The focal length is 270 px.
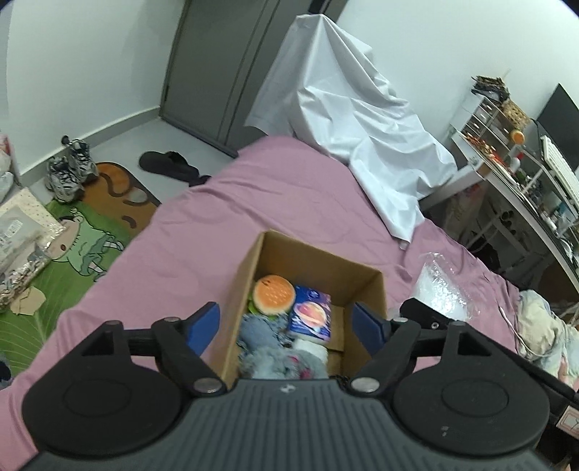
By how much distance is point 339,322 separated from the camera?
353 millimetres

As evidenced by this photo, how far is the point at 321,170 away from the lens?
0.602 meters

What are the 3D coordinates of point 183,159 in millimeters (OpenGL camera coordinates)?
(-465, 373, -1110)

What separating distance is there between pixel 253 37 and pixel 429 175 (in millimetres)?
952

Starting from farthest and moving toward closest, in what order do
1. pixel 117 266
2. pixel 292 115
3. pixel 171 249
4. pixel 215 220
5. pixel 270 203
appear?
pixel 292 115
pixel 270 203
pixel 215 220
pixel 171 249
pixel 117 266

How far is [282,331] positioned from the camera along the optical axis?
300mm

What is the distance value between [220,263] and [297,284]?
106 mm

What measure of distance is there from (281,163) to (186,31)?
45.13 inches

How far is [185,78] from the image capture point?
3.874ft

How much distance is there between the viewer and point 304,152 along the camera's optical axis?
2.066 feet

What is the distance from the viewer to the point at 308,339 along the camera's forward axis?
0.972 feet

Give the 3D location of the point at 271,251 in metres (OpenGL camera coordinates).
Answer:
(-0.017, -0.011, -0.315)

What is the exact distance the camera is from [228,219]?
406 millimetres

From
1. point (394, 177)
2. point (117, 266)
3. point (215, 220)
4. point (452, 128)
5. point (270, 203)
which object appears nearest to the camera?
point (117, 266)

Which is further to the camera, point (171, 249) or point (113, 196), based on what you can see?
point (113, 196)

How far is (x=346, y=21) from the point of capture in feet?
2.580

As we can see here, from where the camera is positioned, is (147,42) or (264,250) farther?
(147,42)

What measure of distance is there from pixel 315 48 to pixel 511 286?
0.890m

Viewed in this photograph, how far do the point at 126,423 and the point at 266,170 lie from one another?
521 mm

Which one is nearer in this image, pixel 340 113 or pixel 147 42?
pixel 340 113

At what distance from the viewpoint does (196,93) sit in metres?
1.213

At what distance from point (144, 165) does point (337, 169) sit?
2.858 ft

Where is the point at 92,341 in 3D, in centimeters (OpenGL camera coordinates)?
(-6.8, -3.5, -7.2)
